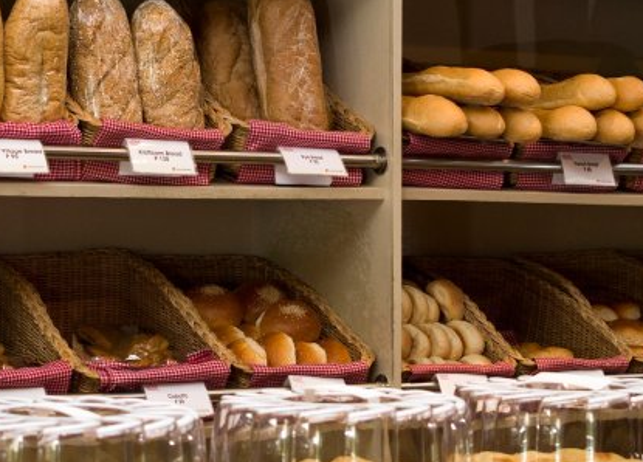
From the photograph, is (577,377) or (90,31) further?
(90,31)

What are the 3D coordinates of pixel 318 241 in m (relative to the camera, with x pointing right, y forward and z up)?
(-0.01, 3.22, -0.02)

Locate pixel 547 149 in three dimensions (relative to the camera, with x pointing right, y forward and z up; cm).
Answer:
(48, 323, 17)

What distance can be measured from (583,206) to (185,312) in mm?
1356

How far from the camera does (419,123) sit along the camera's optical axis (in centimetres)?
304

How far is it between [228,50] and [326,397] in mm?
1497

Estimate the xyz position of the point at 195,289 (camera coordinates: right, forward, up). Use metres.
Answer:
(-0.27, 3.18, -0.12)

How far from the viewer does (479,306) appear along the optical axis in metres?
3.60

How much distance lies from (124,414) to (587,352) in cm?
195

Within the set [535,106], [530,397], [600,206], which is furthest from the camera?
[600,206]

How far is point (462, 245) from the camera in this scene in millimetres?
3684

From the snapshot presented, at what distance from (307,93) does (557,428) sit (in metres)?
1.34

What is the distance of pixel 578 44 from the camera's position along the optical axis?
3856 millimetres

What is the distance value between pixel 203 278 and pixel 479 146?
0.68 m

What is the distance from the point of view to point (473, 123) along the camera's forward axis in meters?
3.10

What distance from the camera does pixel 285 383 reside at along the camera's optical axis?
288 centimetres

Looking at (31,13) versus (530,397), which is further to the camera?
(31,13)

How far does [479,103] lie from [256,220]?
616 mm

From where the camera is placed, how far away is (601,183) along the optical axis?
3265mm

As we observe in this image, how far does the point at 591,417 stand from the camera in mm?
1836

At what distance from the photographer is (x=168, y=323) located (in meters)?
3.03

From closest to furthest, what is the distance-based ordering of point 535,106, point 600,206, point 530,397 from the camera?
point 530,397, point 535,106, point 600,206

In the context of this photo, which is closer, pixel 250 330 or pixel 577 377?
pixel 577 377
